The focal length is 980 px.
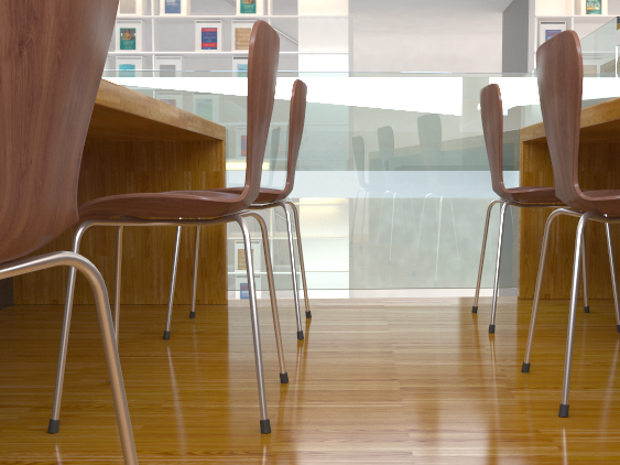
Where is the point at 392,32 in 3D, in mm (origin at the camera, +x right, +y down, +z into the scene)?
(1086, -2610, 12889)

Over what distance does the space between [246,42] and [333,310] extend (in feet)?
21.1

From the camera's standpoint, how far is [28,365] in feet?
7.48

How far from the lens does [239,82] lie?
3.44 metres

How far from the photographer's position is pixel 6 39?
622 mm

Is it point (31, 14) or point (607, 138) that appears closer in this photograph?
point (31, 14)

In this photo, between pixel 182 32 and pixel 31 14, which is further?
pixel 182 32

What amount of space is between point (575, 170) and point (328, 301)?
1708 millimetres

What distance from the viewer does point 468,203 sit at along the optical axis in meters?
3.49

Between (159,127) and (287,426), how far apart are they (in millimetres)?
1066

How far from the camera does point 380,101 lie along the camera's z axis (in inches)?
136

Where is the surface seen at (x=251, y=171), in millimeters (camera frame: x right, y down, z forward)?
(-102, -107, 1739)

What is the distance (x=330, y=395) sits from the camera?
1.93 metres

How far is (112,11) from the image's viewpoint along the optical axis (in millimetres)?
857

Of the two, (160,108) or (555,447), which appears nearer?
(555,447)

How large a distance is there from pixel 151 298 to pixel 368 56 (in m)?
10.4

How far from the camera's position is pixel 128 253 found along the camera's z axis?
11.0 feet

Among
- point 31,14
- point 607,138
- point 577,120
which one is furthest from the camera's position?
point 607,138

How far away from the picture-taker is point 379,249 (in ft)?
11.4

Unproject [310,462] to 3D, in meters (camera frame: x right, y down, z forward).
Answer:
(0.00, 0.35, 1.47)

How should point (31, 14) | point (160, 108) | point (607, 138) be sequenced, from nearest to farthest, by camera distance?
point (31, 14), point (160, 108), point (607, 138)

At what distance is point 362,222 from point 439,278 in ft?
1.13

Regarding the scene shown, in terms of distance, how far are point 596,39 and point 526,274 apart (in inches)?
100
